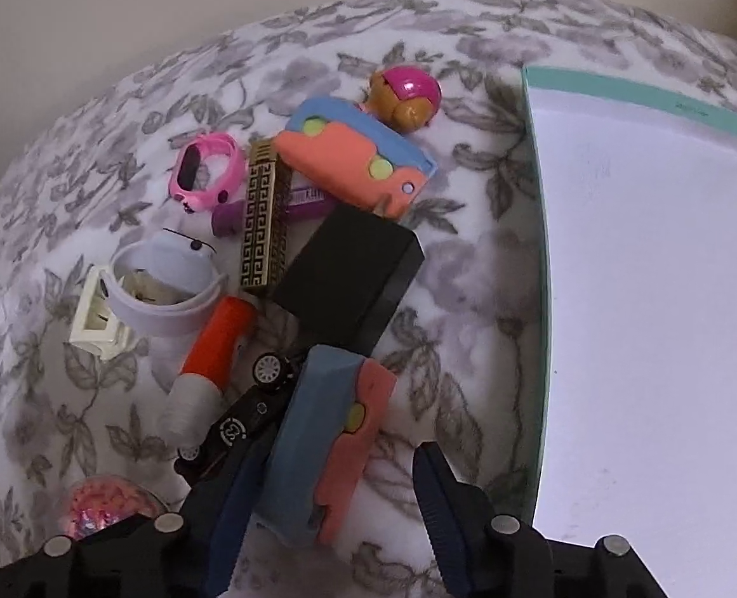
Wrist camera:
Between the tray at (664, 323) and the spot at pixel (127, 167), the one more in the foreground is the tray at (664, 323).
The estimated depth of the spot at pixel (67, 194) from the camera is 12.4 inches.
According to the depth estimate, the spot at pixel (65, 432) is 7.2 inches from the camera.
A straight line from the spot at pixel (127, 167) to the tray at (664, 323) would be 15.6 inches long.
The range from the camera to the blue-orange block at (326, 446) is 4.6 inches.
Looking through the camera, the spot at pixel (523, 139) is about 7.7 inches away.
